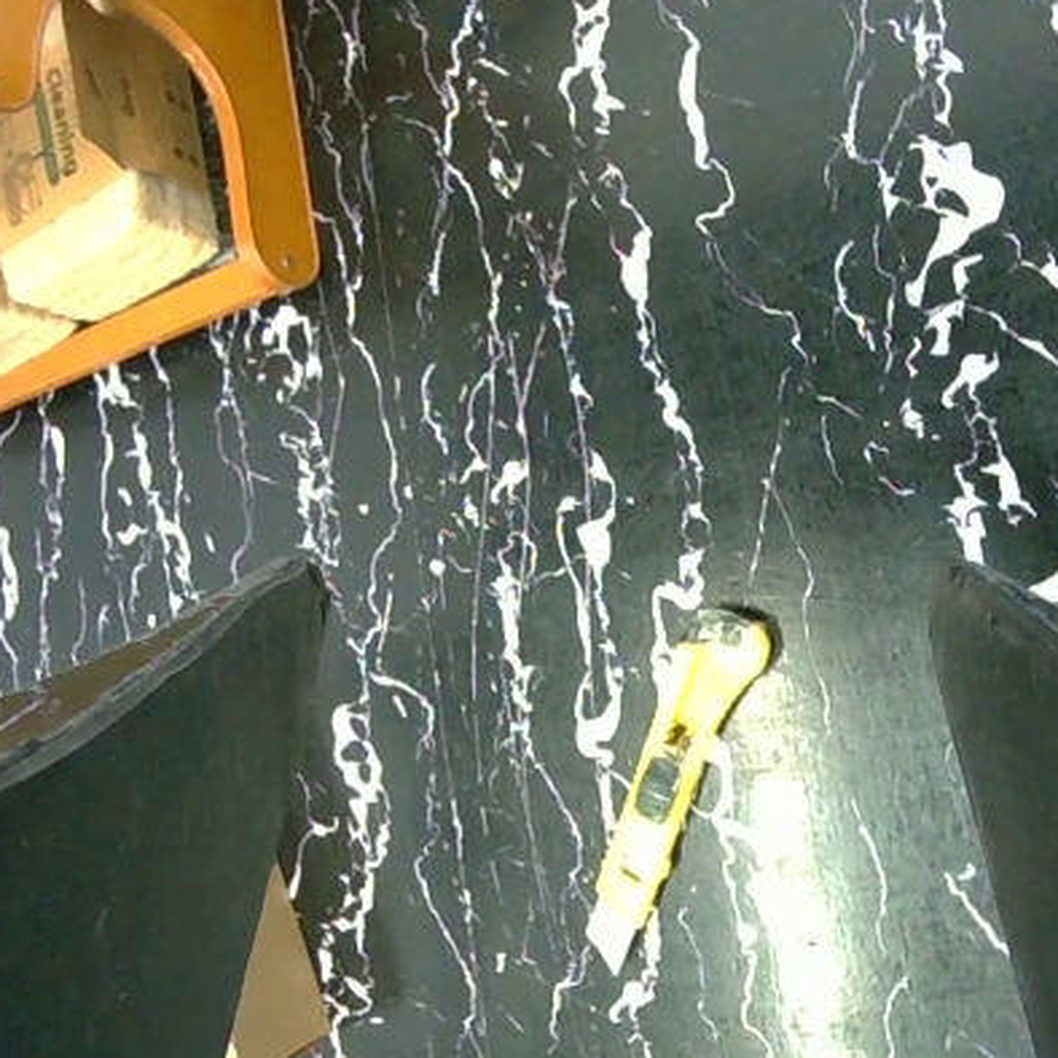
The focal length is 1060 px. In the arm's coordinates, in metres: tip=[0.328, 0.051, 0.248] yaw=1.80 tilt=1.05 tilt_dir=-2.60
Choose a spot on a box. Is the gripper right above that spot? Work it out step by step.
Box: at (98, 175)
Going straight down, the gripper lands at: (973, 565)
Error right in the picture ≈ -0.351 m
Error up in the picture ≈ 0.172 m
Picture right, in the arm's axes = (cos(yaw), sin(yaw)) = (cos(1.80), sin(1.80)) = (-0.227, 0.974)
Picture up, in the arm's axes = (-sin(yaw), cos(yaw)) = (-0.974, -0.227)
Move = error right * picture right + error up * picture up = -0.351 * (-0.227, 0.974) + 0.172 * (-0.974, -0.227) = (-0.088, -0.381) m
Target = tip + move = (0.328, 0.051) + (-0.088, -0.381) = (0.240, -0.330) m
Distance to move = sqrt((-0.088)^2 + (-0.381)^2) = 0.391 m
Lined up (within 0.02 m)? 0.391 >= 0.02, so no
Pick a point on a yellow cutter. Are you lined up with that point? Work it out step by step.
Yellow cutter: at (729, 651)
Going straight down, the gripper lands at: (973, 565)
Error right in the picture ≈ -0.085 m
Error up in the picture ≈ -0.030 m
Picture right, in the arm's axes = (cos(yaw), sin(yaw)) = (cos(1.80), sin(1.80)) = (-0.227, 0.974)
Picture up, in the arm's axes = (-sin(yaw), cos(yaw)) = (-0.974, -0.227)
Move = error right * picture right + error up * picture up = -0.085 * (-0.227, 0.974) + (-0.030) * (-0.974, -0.227) = (0.049, -0.076) m
Target = tip + move = (0.328, 0.051) + (0.049, -0.076) = (0.377, -0.025) m
Distance to move = sqrt(0.049^2 + (-0.076)^2) = 0.090 m
Lined up (within 0.02 m)? 0.090 >= 0.02, so no
